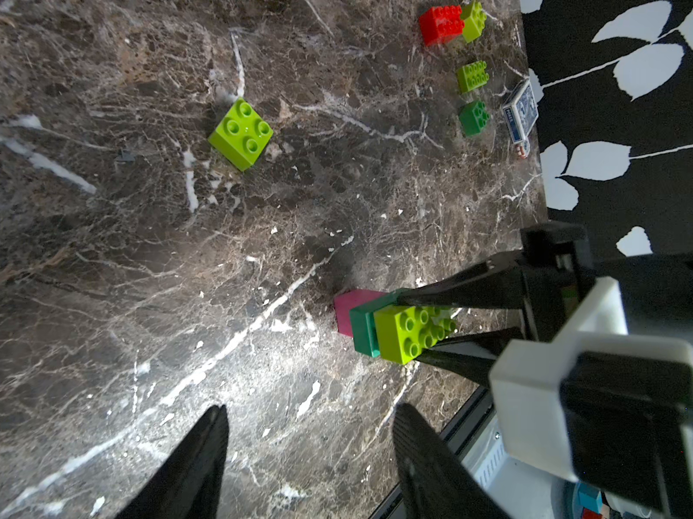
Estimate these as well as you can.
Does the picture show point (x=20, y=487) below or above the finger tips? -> below
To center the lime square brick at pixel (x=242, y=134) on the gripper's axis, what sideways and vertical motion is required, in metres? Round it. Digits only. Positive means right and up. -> [-0.04, 0.07]
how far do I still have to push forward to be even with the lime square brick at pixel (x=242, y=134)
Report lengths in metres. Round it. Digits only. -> 0.15
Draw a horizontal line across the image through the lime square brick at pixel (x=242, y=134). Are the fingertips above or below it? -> below
